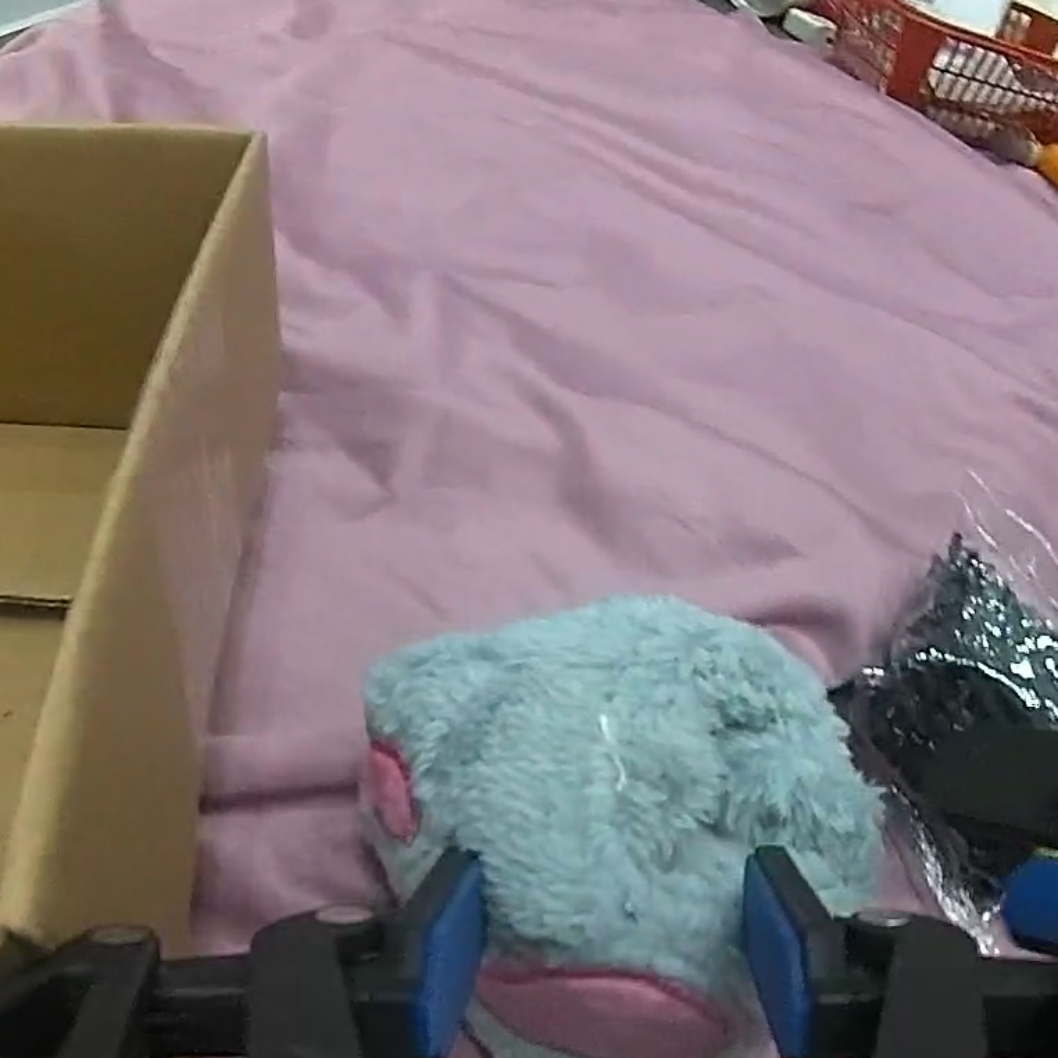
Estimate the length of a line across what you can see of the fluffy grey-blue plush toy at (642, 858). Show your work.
Real size ≈ 7.6 cm
Edge pixels: (527, 621), (737, 1051)
Size in the image = √((737 - 527)² + (1051 - 621)²) = 479 px
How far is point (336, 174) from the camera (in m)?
0.357
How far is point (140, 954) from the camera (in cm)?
8.6
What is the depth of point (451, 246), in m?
0.343
